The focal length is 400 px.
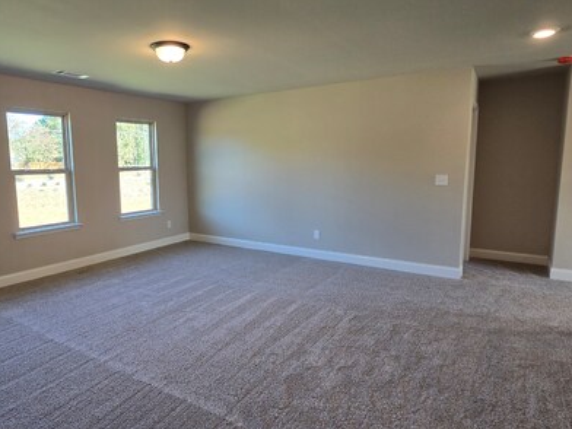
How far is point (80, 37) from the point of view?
276 cm

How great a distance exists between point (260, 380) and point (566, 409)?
64.4 inches

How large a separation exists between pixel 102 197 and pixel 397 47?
3853 millimetres

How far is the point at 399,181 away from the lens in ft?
16.0

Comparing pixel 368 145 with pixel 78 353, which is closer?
pixel 78 353

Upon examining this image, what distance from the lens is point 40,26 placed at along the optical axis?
251cm

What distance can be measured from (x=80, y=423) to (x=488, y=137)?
5.47 meters

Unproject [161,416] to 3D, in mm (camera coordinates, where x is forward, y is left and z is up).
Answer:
(2024, 666, -1073)

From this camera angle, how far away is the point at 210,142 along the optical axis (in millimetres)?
6100

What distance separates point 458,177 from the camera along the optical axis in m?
4.58

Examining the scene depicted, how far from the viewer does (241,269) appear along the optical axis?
15.9 feet

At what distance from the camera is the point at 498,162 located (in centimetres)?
547

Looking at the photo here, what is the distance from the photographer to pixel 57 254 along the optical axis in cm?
445

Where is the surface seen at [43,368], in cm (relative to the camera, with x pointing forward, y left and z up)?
(240, 160, -101)

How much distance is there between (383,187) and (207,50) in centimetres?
270

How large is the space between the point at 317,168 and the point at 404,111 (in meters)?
1.24

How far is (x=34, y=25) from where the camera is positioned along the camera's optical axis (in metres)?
2.48

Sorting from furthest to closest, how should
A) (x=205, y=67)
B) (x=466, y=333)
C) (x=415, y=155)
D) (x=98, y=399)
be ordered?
(x=415, y=155) → (x=205, y=67) → (x=466, y=333) → (x=98, y=399)

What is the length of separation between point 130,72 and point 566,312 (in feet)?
15.1

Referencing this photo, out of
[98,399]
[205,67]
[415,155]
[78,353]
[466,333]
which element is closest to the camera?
[98,399]

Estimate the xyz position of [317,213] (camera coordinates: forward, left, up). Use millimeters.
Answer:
(5425, -389, 11)

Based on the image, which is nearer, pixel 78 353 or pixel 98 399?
pixel 98 399

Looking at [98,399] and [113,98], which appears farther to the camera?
[113,98]
